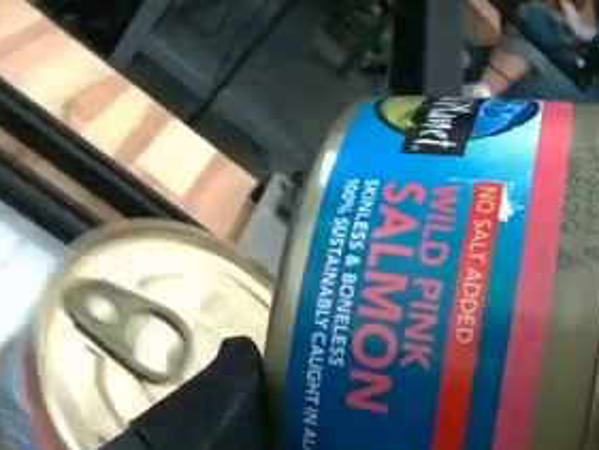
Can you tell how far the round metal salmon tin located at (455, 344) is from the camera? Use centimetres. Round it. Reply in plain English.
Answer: About 8 cm.
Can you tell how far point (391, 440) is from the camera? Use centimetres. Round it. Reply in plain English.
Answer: About 8 cm.
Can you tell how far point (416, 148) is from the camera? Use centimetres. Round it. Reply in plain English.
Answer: About 9 cm.
